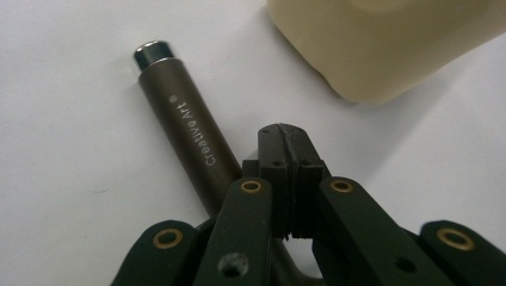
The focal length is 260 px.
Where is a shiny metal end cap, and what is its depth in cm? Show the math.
Position in the image: (153, 51)
Edges: (136, 60), (167, 46)
Apparent size = √((167 − 136)² + (60 − 46)²) = 34 px
Actual size ≈ 1.5 cm
Distance from the camera = focal length × actual size ÷ apparent size = 260 × 1.5 ÷ 34 = 11.5 cm
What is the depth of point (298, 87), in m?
0.131
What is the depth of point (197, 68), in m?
0.122
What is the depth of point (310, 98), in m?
0.131
